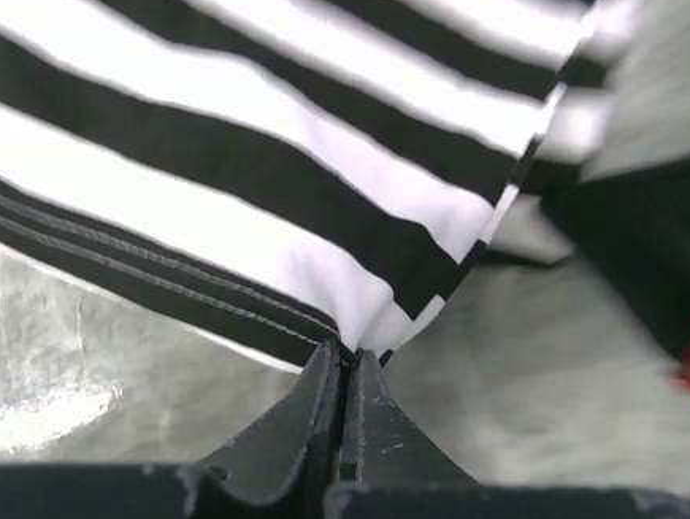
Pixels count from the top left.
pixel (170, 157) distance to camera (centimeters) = 20.1
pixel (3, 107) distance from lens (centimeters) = 19.4
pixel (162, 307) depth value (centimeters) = 21.7
